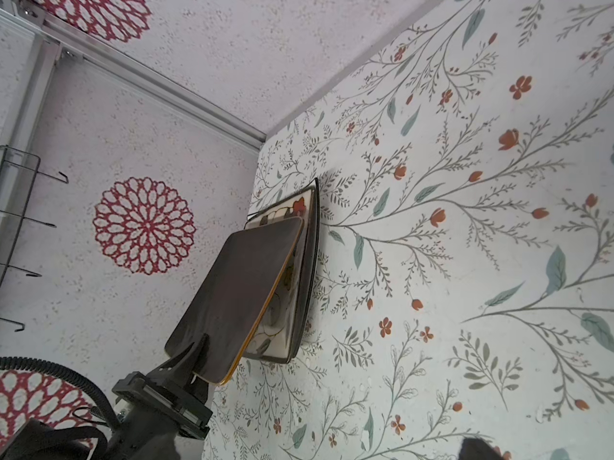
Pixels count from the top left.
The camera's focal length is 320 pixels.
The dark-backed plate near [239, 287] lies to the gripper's left.
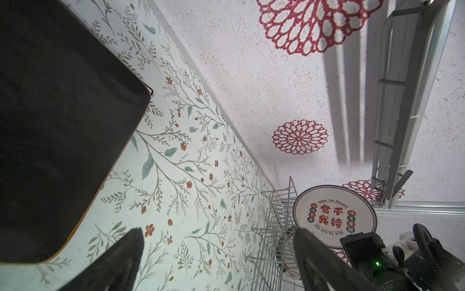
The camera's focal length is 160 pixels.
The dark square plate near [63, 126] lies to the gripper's left.
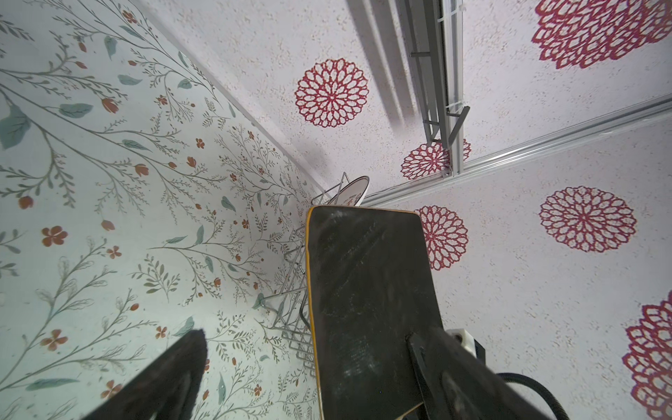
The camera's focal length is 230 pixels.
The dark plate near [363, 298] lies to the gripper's right.
